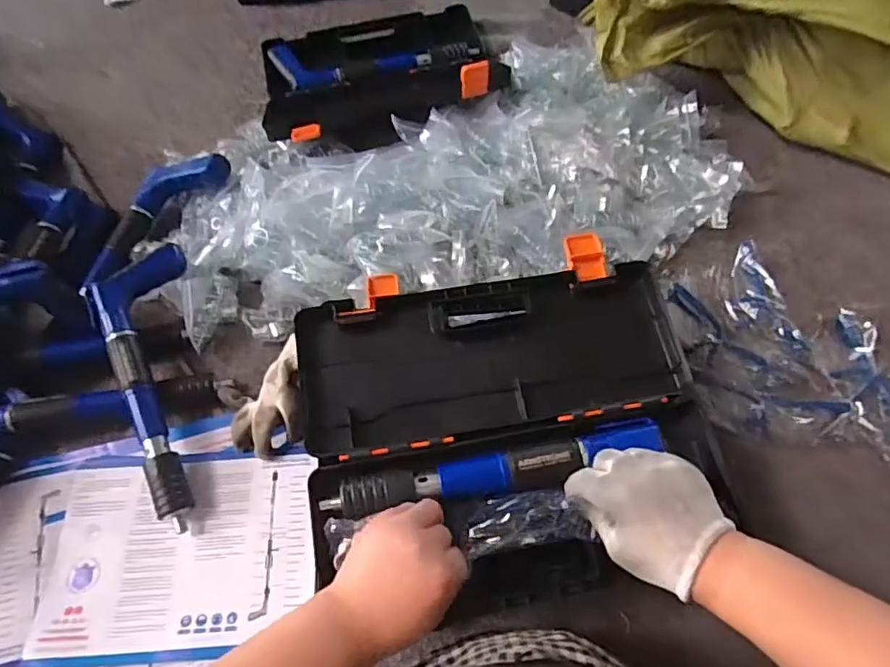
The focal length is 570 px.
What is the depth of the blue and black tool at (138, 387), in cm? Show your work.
Edge pixels: (104, 278), (186, 529)
Physical span parallel to the image plane ~ 28.8 cm
Span in pixels = sqrt((186 - 104)**2 + (529 - 278)**2) = 264 px
Distance from the camera = focal length * physical span / span in pixels = 570 * 28.8 / 264 = 62.2 cm
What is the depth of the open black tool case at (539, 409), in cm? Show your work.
Edge pixels: (305, 440), (690, 370)
Physical span parallel to the image plane ~ 34.4 cm
Span in pixels = sqrt((690 - 305)**2 + (440 - 370)**2) = 391 px
Distance from the camera = focal length * physical span / span in pixels = 570 * 34.4 / 391 = 50.1 cm
